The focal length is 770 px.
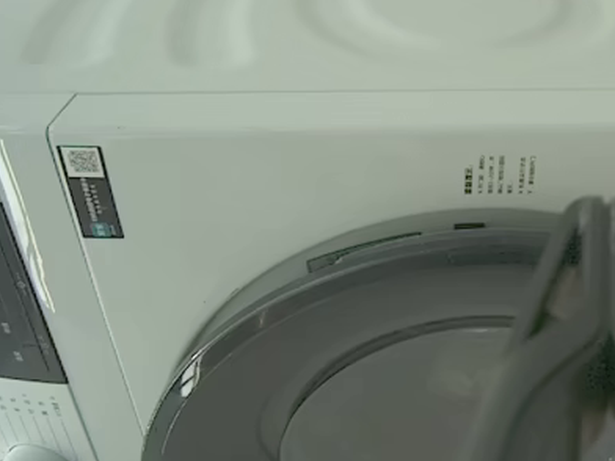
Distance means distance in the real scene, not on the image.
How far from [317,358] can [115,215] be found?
0.151 m

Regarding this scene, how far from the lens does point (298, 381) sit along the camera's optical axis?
55.6 centimetres

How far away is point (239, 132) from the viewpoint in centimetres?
48.7

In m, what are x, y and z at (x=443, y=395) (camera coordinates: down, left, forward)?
(0.124, -0.097, 0.579)

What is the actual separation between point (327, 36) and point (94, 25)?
0.156m

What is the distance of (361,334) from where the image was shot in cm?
53.2

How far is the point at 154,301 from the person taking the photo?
55.6 centimetres

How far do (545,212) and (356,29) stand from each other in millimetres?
211

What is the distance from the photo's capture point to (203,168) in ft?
1.652

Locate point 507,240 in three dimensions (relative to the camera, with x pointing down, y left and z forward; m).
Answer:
(0.007, -0.120, 0.477)

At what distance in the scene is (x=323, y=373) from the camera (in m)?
0.558

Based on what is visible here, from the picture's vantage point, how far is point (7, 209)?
1.716 feet

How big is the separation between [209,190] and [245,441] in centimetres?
18.5

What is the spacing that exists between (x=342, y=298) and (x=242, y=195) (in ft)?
0.287

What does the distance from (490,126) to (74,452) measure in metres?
0.378

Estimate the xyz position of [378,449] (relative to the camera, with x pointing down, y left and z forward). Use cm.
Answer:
(17.1, -5.3, 61.9)

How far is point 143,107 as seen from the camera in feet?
1.655

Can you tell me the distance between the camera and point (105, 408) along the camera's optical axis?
1.980 feet
